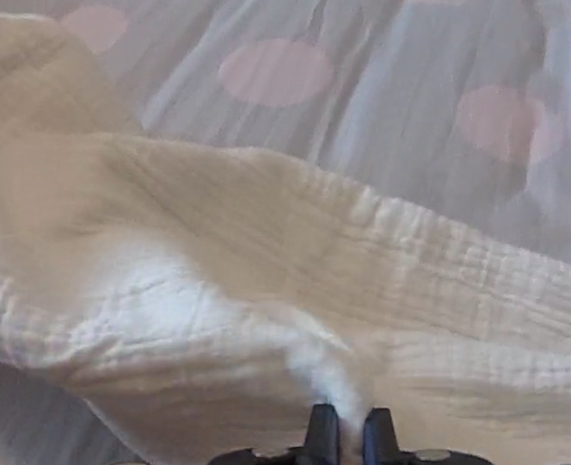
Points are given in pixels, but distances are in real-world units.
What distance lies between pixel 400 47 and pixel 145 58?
0.568 feet

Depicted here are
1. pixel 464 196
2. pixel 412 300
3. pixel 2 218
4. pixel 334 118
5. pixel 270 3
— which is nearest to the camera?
pixel 2 218

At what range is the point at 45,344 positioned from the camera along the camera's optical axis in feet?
0.541

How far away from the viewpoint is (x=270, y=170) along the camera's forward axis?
259mm

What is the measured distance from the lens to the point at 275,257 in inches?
9.79

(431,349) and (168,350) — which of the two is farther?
(431,349)

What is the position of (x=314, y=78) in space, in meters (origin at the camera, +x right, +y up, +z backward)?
(0.017, 0.097, -0.402)

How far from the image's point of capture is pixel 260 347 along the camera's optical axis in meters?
0.150

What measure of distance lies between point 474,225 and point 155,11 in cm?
28.8

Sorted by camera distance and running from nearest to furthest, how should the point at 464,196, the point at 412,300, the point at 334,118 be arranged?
1. the point at 412,300
2. the point at 464,196
3. the point at 334,118

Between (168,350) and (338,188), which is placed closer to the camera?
(168,350)

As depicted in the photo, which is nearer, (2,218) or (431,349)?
(2,218)

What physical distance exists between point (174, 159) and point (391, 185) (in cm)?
14.1

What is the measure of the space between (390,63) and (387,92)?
0.035m

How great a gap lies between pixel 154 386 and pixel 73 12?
39.2 centimetres

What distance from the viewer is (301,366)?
0.482 feet

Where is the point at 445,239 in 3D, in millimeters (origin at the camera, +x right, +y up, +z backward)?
(71, -3, -280)

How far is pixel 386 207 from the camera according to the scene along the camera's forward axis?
276 mm

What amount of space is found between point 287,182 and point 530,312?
0.119 meters

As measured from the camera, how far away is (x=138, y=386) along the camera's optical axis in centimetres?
15.8

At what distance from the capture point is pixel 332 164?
350 millimetres

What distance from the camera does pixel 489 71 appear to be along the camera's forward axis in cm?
41.7

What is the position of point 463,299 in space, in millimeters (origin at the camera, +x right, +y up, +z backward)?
(76, -28, -270)
